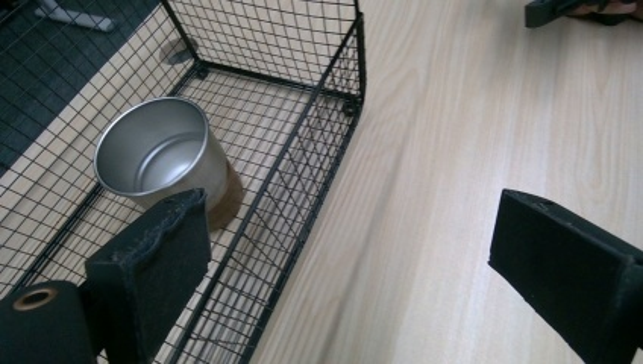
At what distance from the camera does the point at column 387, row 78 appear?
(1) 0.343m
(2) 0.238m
(1) 0.343m
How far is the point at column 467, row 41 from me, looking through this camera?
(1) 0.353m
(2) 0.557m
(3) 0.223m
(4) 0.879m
(1) 0.353m
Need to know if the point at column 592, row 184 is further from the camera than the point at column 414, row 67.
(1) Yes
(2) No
(2) No
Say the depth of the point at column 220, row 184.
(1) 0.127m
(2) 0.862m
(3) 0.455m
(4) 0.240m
(4) 0.240m
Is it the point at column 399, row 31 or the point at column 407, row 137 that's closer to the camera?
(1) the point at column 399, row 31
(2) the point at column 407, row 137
(2) the point at column 407, row 137
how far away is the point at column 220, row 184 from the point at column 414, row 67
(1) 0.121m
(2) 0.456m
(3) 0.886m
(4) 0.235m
(4) 0.235m
